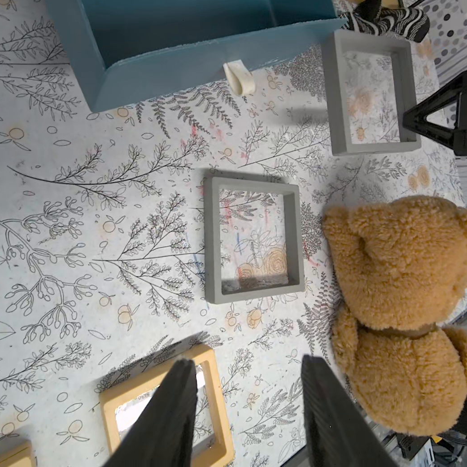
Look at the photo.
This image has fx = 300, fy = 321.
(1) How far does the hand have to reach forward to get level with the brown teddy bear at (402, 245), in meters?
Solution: 0.196 meters.
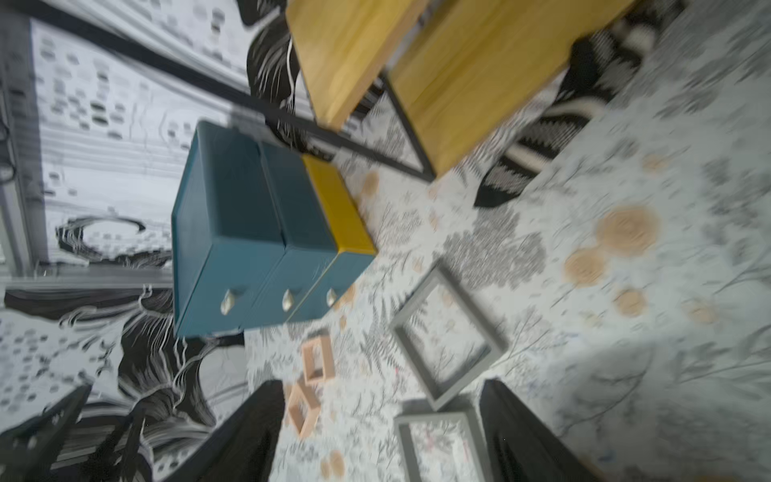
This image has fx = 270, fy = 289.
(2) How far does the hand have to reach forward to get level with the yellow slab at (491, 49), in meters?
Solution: 0.305 meters.
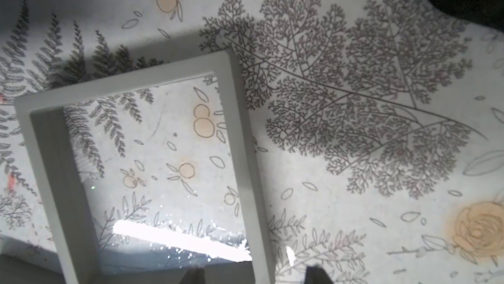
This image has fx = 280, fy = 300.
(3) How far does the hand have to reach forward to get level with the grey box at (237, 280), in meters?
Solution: 0.029 meters.
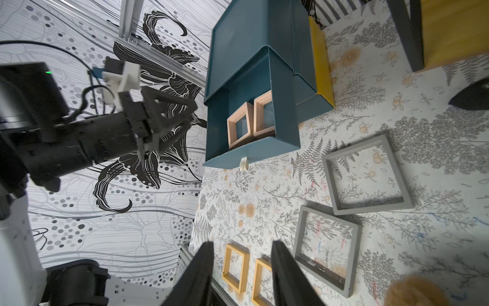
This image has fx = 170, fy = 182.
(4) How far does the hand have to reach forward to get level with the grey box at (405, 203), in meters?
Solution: 0.127 meters.
